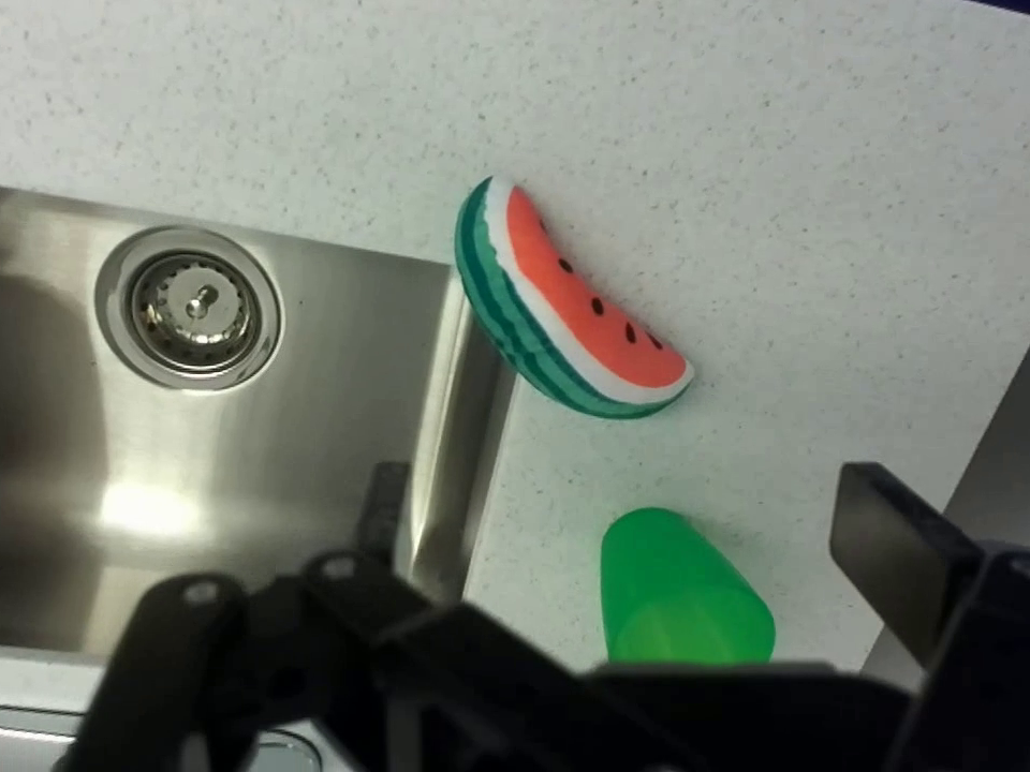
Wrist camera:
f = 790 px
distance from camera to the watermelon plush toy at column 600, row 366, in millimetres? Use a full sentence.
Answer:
From where the picture was taken, the watermelon plush toy at column 600, row 366 is about 331 millimetres away.
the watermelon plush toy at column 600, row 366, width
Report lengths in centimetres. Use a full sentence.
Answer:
Width-wise, the watermelon plush toy at column 600, row 366 comes in at 4.6 centimetres.
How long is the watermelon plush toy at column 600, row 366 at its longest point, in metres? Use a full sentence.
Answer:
Along its longest axis, the watermelon plush toy at column 600, row 366 measures 0.120 metres.
